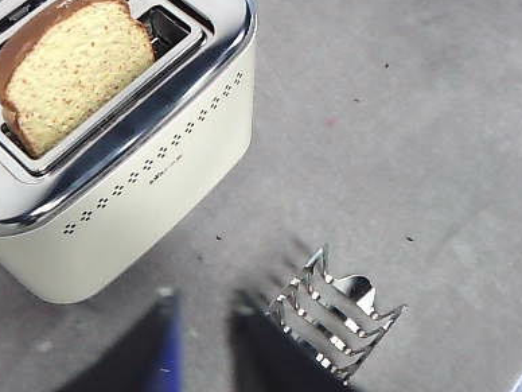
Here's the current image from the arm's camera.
the bread @ <82, 49> longest visible dimension ... 10.1 cm
true width of the bread @ <82, 49> ... 7.0 cm
the toaster @ <67, 217> camera distance ... 38.2 cm
